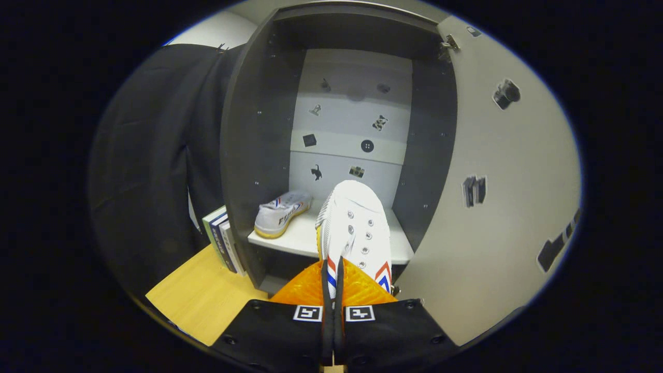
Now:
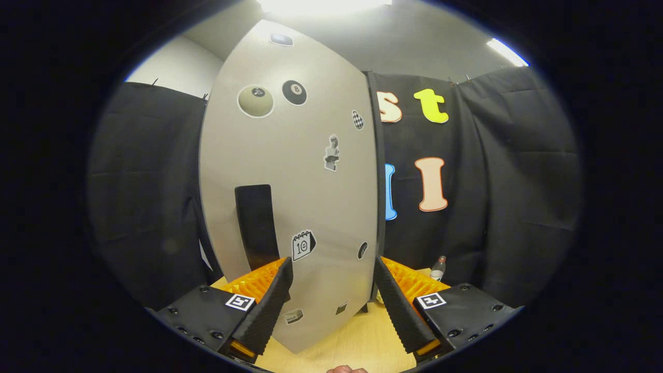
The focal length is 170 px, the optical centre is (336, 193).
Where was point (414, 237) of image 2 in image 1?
hidden
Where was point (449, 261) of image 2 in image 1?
hidden
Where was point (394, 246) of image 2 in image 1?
hidden
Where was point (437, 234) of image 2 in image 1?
hidden
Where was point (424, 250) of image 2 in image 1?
hidden
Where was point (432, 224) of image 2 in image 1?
hidden
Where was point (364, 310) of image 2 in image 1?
hidden
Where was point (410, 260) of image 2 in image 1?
hidden
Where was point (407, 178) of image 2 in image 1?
hidden
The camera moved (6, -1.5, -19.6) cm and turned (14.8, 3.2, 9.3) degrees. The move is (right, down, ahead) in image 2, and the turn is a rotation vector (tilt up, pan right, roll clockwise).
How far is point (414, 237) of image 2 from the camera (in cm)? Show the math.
Same point in image 1: hidden, so can't triangulate
Depth ≈ 76.7 cm
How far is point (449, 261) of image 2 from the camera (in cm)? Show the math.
Same point in image 1: hidden, so can't triangulate
Depth ≈ 73.3 cm
